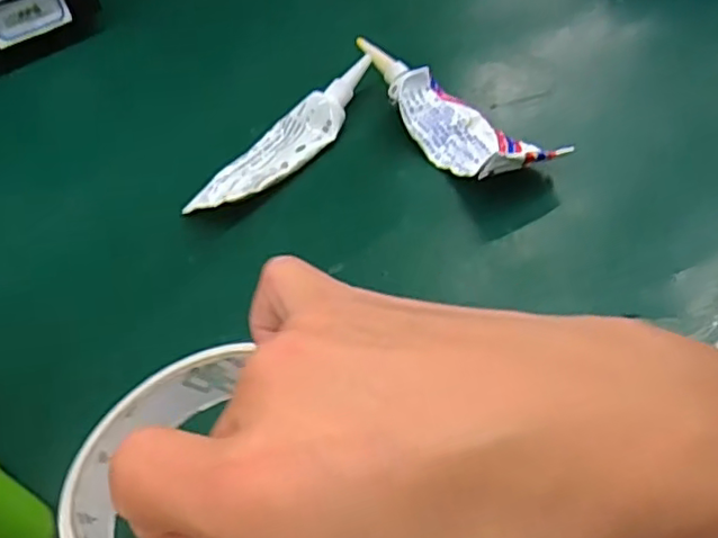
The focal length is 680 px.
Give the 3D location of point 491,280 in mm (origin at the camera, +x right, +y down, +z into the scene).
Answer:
(68, 6, 353)

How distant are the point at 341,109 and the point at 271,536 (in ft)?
1.027

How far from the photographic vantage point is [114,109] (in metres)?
0.468

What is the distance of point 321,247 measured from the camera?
362 millimetres

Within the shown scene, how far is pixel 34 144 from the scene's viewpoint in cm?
44.8

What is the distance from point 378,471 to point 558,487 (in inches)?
1.42

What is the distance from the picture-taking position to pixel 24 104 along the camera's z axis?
47.0 centimetres

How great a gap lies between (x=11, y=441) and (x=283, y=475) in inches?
8.78

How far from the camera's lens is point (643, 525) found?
138 millimetres

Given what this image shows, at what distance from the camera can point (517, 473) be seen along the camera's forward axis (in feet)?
0.445

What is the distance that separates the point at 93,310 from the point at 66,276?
0.036 meters

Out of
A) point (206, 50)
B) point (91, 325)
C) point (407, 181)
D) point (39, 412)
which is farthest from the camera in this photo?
point (206, 50)

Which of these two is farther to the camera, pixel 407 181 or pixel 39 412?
pixel 407 181

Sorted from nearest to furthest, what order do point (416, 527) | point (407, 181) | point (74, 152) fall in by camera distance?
point (416, 527)
point (407, 181)
point (74, 152)

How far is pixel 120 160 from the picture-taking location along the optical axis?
441 millimetres

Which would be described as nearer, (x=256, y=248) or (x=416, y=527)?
(x=416, y=527)

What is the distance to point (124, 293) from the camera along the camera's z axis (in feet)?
1.166

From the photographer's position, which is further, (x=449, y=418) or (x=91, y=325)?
(x=91, y=325)

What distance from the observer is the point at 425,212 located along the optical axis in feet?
1.228

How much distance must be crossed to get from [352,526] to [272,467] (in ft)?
0.062

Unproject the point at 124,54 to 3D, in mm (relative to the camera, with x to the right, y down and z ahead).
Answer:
(-172, -157, 501)

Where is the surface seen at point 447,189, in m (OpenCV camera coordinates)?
(0.049, -0.044, 0.381)

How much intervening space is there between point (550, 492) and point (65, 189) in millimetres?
374
